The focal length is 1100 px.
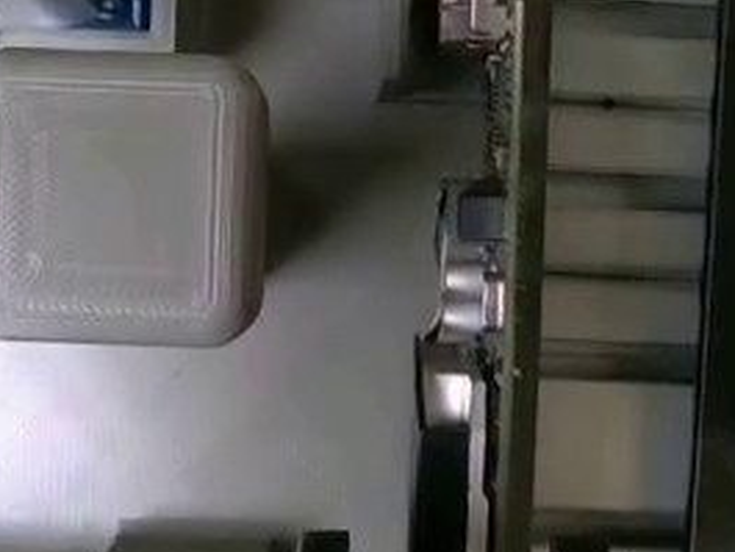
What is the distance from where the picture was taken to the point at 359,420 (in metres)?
0.250

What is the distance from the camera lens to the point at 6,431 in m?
0.248

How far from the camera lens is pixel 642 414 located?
0.254 metres

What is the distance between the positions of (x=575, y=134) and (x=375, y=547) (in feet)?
0.346

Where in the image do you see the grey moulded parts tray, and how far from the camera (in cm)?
[317,151], 24.7 cm

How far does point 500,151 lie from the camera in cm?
18.1

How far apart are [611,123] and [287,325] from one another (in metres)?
0.088

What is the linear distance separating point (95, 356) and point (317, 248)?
0.056 meters

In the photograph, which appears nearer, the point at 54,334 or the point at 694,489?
the point at 54,334

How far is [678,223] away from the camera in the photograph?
0.253 m

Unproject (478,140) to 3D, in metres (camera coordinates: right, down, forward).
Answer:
(0.025, -0.031, 0.248)

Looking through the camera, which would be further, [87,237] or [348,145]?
[348,145]

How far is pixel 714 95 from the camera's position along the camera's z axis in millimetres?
244

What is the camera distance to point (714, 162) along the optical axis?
0.241m

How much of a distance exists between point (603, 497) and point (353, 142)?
0.101 metres

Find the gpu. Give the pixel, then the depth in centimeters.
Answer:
(467, 320), 17.8 centimeters

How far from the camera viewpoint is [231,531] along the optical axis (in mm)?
249

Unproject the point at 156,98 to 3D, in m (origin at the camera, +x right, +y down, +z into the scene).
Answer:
(-0.020, -0.017, 0.105)

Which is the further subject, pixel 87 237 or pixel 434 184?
pixel 434 184
